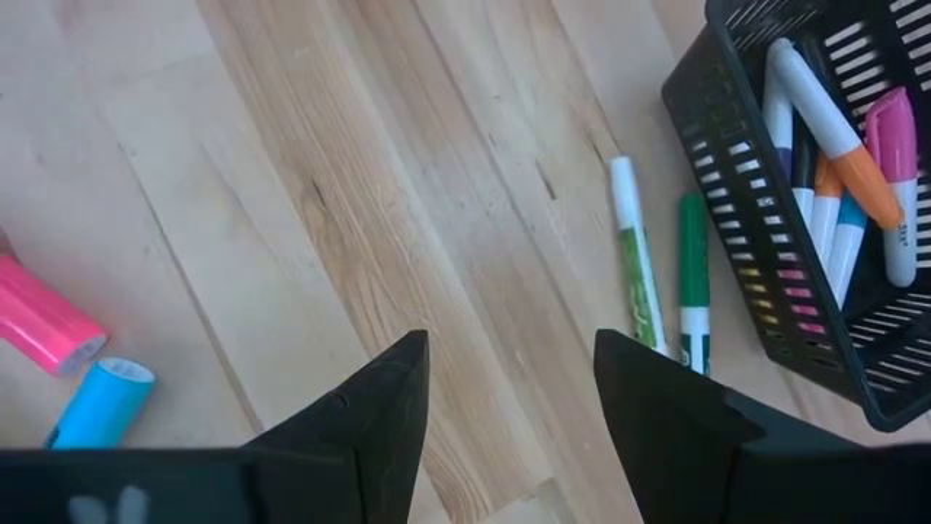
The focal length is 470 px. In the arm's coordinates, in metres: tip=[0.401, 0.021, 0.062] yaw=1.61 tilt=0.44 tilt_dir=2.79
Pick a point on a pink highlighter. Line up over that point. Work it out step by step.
Pink highlighter: pixel (37, 320)
Going straight down, the gripper lands at: (461, 323)
Error right in the picture: about -0.133 m
Error up in the picture: about 0.003 m
Picture right, in the arm's axes = (cos(yaw), sin(yaw)) = (cos(1.61), sin(1.61)) = (-0.039, 0.999)
Picture up, in the arm's axes = (-sin(yaw), cos(yaw)) = (-0.999, -0.039)
Move = error right * picture right + error up * picture up = -0.133 * (-0.039, 0.999) + 0.003 * (-0.999, -0.039) = (0.002, -0.133) m
New position = tip + move = (0.401, 0.021) + (0.002, -0.133) = (0.403, -0.112) m
Distance to move = sqrt(0.002^2 + (-0.133)^2) = 0.133 m
Lined up before moving (within 0.02 m)? 0.133 >= 0.02, so no
